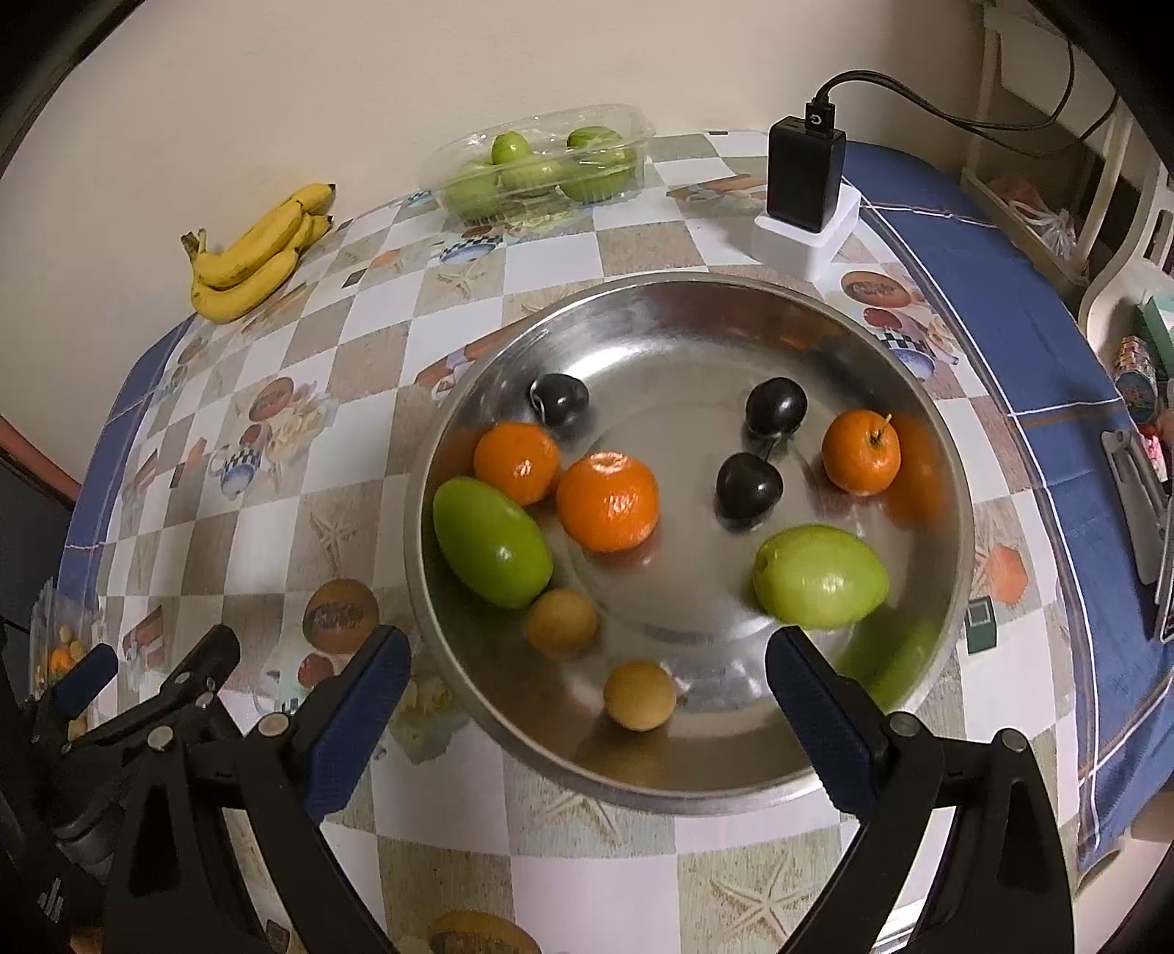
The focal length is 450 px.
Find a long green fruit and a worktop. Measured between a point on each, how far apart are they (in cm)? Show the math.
Long green fruit: pixel (492, 541), depth ~ 16.1 cm
Worktop: pixel (456, 837), depth ~ 14.6 cm
Difference across the image ~ 12.9 cm
Depth difference = 16.1 - 14.6 = 1.5 cm
Straight-line distance = sqrt(difference across the image**2 + depth difference**2) = sqrt(12.9**2 + 1.5**2) = 13.0 cm
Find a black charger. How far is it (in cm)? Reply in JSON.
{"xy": [804, 173], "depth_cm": 18.0}
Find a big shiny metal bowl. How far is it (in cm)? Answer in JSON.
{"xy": [734, 346], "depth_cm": 21.3}
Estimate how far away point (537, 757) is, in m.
0.129
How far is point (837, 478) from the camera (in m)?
0.168
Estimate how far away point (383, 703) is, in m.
0.090
